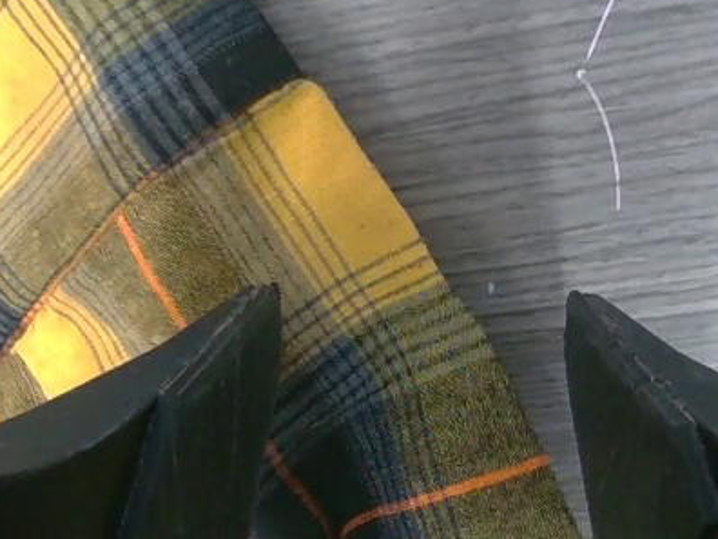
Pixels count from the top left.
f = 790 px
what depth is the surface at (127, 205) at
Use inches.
6.5 inches

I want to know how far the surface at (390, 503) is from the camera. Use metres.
0.162 metres

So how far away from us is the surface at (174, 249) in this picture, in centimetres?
16.5 centimetres

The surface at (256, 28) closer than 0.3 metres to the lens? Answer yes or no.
yes

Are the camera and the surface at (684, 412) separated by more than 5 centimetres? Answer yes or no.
yes

